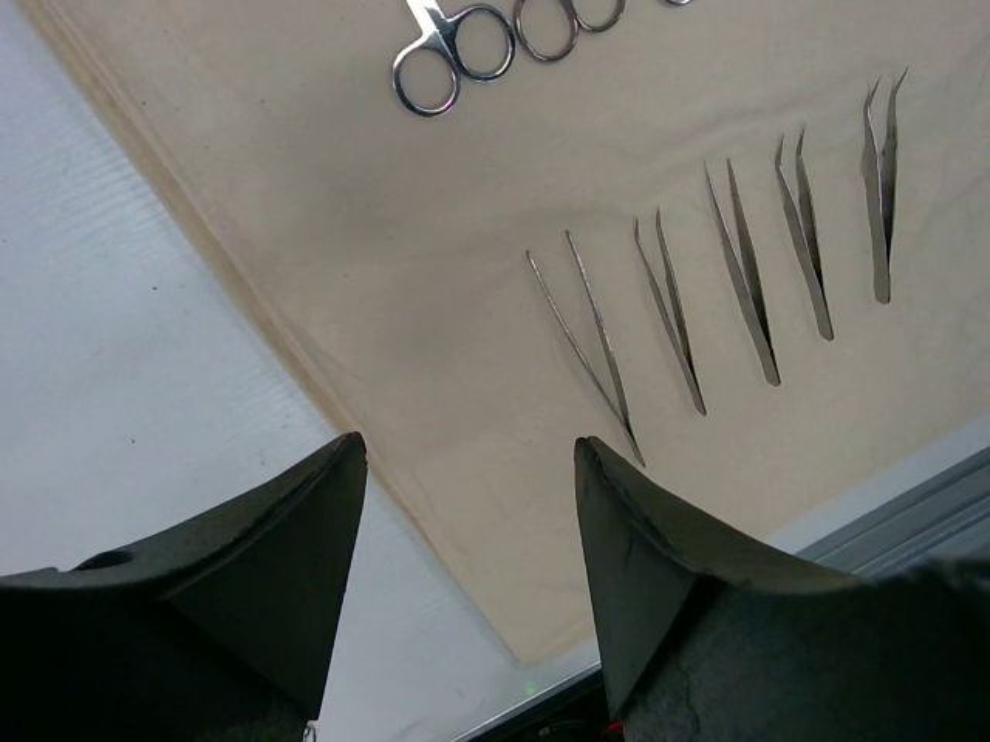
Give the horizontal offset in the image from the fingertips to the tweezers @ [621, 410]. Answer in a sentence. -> That's 73 millimeters to the right.
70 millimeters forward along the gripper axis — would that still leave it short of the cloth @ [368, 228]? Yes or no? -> Yes
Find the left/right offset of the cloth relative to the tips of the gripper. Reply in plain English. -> 50 millimeters to the left to line up with the cloth.
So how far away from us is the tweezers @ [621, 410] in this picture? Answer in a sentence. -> That's 327 millimeters.
